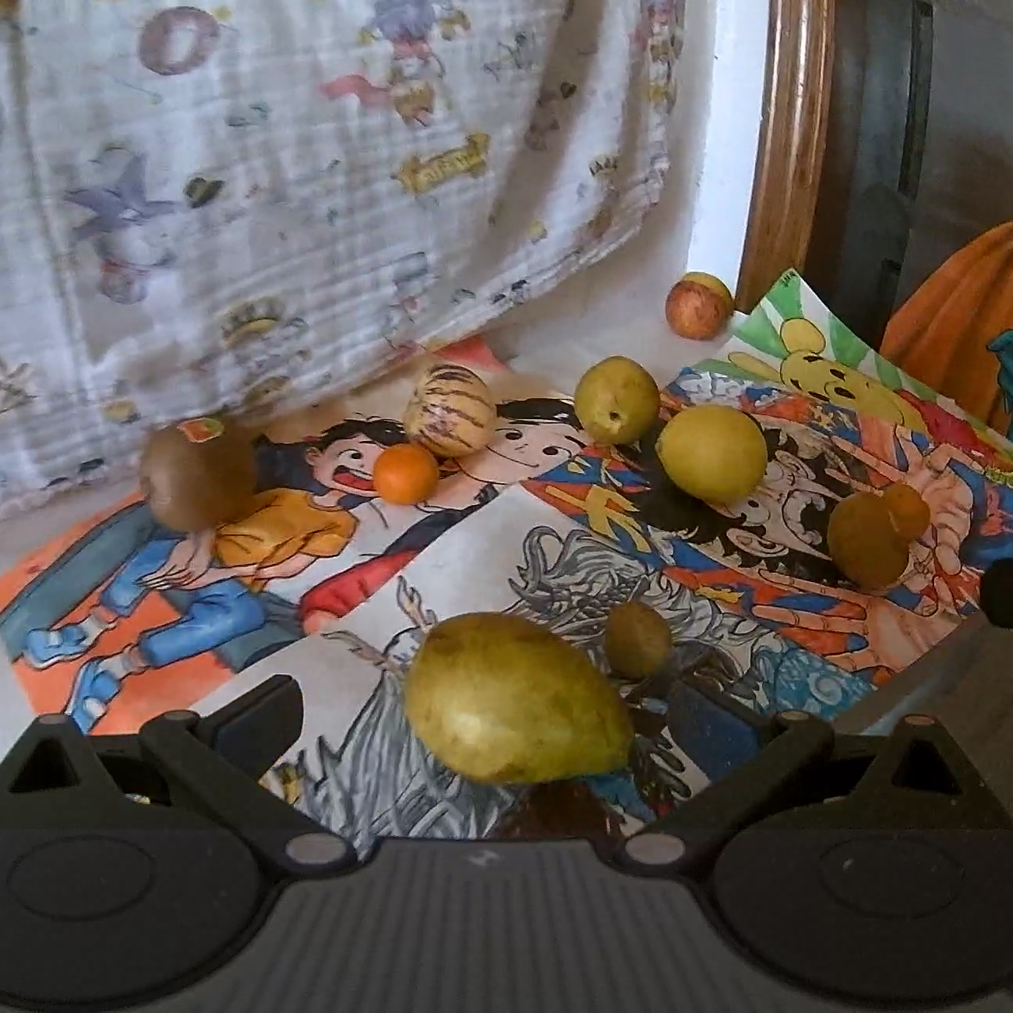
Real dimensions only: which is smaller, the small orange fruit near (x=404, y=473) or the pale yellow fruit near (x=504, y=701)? The small orange fruit
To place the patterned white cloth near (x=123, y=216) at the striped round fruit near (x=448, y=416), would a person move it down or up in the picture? Down
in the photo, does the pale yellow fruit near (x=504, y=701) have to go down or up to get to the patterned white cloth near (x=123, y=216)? Up
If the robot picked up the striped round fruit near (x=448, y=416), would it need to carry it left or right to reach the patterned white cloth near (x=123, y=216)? Left
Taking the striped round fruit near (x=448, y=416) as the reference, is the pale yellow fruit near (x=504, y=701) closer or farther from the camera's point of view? Closer
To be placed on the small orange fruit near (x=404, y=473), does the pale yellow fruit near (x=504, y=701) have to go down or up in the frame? Up
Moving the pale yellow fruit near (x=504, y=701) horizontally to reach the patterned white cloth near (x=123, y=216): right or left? Left
